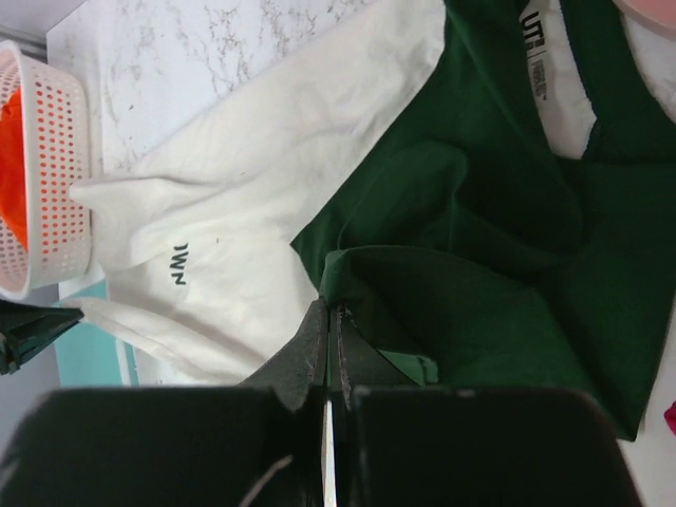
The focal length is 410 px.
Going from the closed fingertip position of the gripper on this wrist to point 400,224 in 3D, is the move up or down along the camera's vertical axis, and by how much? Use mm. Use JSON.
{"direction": "up", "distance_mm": 40}

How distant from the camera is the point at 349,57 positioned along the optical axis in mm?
306

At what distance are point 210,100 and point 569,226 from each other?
353 mm

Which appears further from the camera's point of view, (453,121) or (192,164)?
(192,164)

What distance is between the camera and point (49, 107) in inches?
21.72

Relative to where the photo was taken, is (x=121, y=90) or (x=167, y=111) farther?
(x=121, y=90)

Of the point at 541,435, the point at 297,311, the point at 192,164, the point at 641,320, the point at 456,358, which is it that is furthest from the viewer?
the point at 192,164

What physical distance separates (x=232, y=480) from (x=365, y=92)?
30.2cm

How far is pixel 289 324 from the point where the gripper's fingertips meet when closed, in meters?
0.224

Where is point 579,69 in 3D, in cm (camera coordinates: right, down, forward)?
(13.0, -9.9, 21.8)

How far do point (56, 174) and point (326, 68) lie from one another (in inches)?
17.56

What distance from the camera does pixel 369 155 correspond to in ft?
0.950

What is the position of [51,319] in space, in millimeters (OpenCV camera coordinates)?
(-344, 78, 493)

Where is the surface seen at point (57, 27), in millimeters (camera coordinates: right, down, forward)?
(-446, -363, 655)

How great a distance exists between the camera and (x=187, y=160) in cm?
44.7

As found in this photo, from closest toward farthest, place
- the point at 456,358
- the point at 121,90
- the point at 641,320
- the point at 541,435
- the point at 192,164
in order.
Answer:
1. the point at 541,435
2. the point at 641,320
3. the point at 456,358
4. the point at 192,164
5. the point at 121,90

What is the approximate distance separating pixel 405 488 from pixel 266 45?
1.305 feet

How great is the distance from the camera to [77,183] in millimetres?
550

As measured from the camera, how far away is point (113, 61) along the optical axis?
1.794 feet

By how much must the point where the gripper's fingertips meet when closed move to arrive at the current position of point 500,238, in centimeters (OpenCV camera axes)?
(8.7, -2.9, 6.5)

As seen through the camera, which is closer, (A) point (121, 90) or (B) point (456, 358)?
(B) point (456, 358)

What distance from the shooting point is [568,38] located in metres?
0.220

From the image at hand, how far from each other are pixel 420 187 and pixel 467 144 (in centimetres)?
3.7

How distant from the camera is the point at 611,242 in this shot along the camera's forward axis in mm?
209

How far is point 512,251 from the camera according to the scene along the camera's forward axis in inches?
8.51

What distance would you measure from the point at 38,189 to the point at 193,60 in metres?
0.289

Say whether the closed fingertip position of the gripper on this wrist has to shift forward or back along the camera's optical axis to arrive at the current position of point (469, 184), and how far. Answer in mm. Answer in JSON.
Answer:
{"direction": "forward", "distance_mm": 82}
